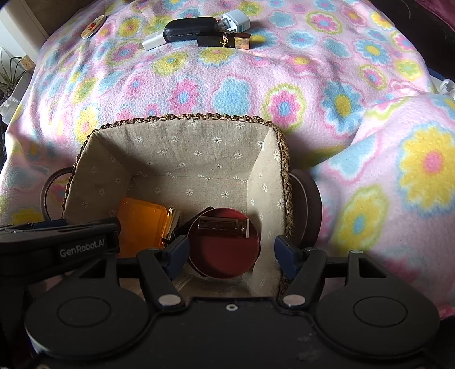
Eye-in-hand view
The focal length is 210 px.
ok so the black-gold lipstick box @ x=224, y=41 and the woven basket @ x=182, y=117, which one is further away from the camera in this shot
That's the black-gold lipstick box.
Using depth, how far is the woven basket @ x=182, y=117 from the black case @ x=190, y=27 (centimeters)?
They're about 18cm apart.
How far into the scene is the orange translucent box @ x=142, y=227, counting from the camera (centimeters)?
That's 23cm.
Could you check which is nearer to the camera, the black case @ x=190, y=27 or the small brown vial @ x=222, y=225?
The small brown vial is in front.
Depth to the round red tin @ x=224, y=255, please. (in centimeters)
Its depth is about 21cm.
